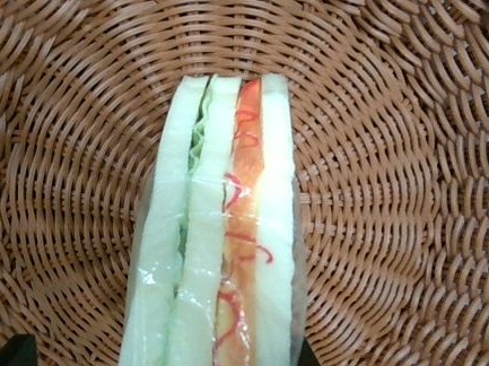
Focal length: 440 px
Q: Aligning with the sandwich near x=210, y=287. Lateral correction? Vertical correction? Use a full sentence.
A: The gripper is lined up with the sandwich near x=210, y=287 once it moves 1.6 cm to the right and 3.2 cm up.
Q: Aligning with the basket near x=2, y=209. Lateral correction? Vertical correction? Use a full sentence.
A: The gripper is lined up with the basket near x=2, y=209 once it moves 8.4 cm to the left and 4.0 cm up.
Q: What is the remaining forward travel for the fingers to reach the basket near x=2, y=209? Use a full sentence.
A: The gripper's remaining advance to be level with the basket near x=2, y=209 is 6.3 cm.
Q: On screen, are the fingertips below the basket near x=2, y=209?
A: Yes.
